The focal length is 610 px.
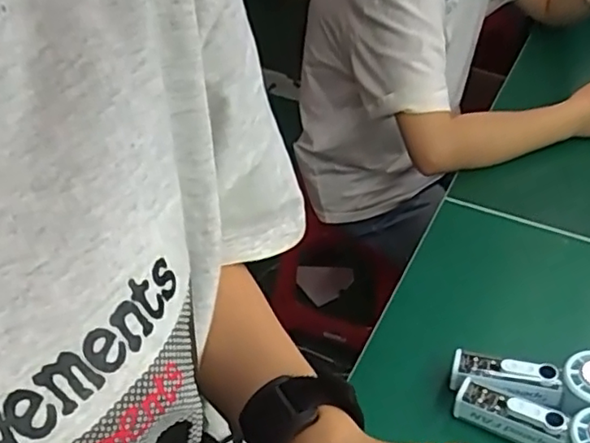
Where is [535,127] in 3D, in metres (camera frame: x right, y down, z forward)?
(0.328, -0.122, 0.833)

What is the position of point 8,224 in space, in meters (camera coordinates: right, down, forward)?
(-0.084, 0.003, 0.189)

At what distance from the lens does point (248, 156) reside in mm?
315

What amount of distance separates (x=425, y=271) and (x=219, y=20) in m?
0.720

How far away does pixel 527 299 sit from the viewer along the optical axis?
2.677 ft

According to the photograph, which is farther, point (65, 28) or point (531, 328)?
point (531, 328)

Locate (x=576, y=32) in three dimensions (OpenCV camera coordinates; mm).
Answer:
(540, -351, 1202)

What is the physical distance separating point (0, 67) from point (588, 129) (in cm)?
83.0

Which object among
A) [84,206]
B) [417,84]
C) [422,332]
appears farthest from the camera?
[422,332]

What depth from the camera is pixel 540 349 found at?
794 mm

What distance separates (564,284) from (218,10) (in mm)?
664

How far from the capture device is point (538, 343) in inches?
31.38

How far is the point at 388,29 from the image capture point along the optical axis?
821 millimetres

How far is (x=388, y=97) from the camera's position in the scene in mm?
831

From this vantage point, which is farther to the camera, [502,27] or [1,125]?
[502,27]

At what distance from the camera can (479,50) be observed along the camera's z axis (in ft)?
3.680

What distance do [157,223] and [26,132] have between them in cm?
4.9

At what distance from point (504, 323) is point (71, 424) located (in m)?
0.754

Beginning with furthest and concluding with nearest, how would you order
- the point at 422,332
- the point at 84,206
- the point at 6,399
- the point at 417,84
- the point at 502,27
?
the point at 502,27
the point at 422,332
the point at 417,84
the point at 84,206
the point at 6,399

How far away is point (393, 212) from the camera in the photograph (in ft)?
3.545

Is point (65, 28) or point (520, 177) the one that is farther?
point (520, 177)

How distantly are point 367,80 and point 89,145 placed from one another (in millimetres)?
709

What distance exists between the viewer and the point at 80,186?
200 mm
